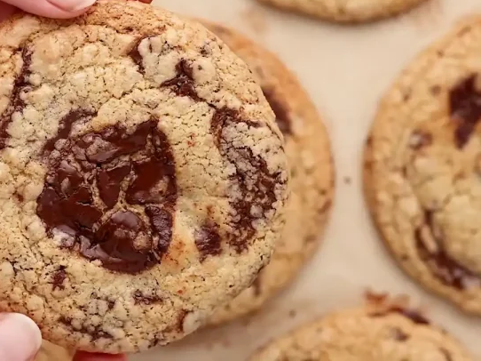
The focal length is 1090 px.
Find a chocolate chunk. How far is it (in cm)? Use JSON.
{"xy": [113, 183], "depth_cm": 29.9}
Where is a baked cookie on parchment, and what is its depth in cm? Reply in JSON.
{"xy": [109, 175], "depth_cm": 29.8}
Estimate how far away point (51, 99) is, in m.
0.296
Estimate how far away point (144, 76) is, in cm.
29.7
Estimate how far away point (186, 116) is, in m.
0.298
